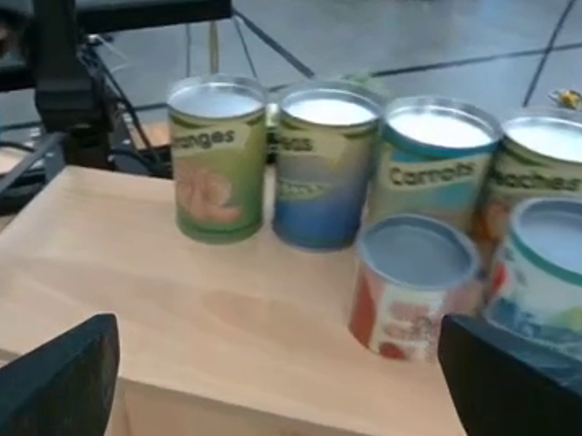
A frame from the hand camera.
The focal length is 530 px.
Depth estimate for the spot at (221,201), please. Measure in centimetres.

35.0

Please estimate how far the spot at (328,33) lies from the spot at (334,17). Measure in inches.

15.5

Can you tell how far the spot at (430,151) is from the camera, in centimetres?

30.2

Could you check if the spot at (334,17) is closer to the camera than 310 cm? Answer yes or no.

no

